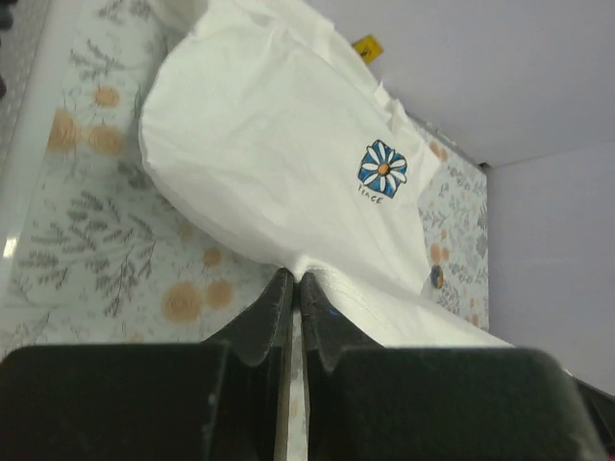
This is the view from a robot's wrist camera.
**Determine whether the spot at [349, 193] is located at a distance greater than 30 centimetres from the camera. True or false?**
True.

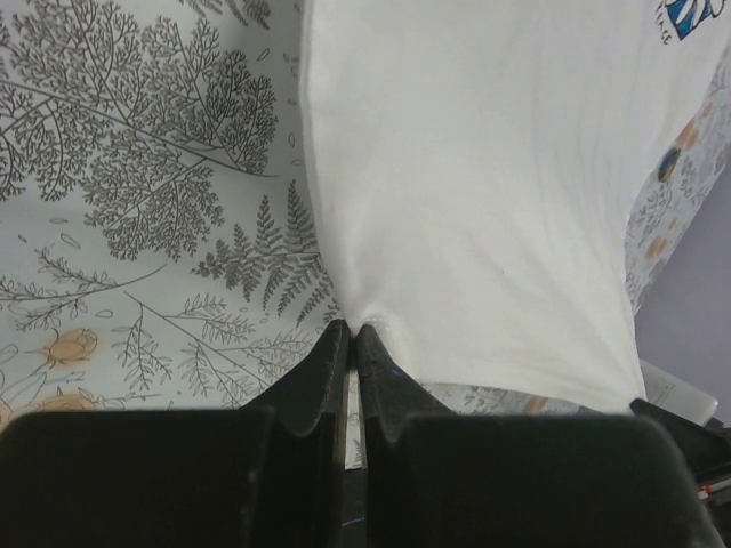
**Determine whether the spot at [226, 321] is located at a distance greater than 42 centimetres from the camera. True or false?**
False.

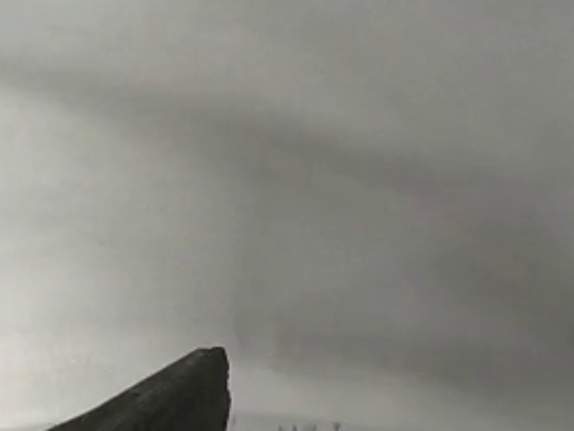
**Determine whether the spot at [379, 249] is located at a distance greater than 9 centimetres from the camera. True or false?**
True.

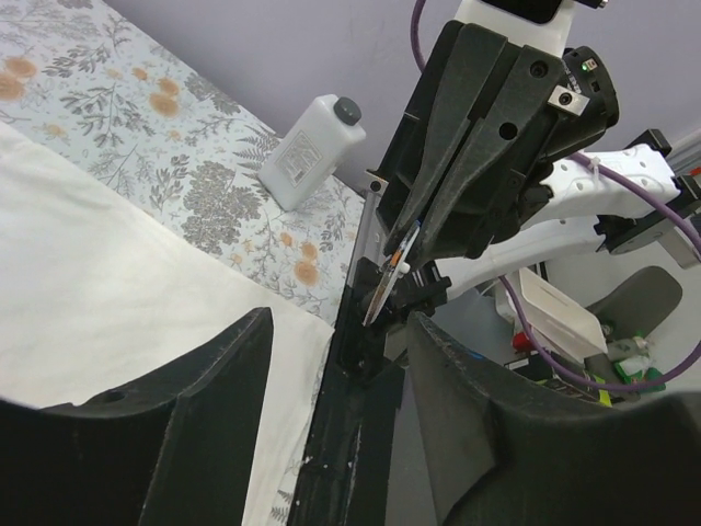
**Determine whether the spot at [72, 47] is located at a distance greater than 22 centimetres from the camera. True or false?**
True.

